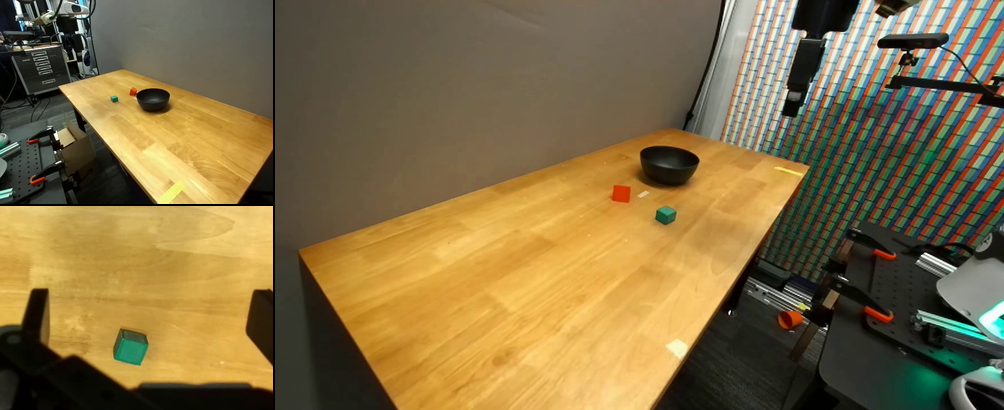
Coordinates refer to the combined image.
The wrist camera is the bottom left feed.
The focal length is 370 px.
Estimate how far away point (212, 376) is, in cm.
49.2
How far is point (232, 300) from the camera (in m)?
0.456
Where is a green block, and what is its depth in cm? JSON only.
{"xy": [132, 348], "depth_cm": 45.4}
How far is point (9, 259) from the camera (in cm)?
44.4
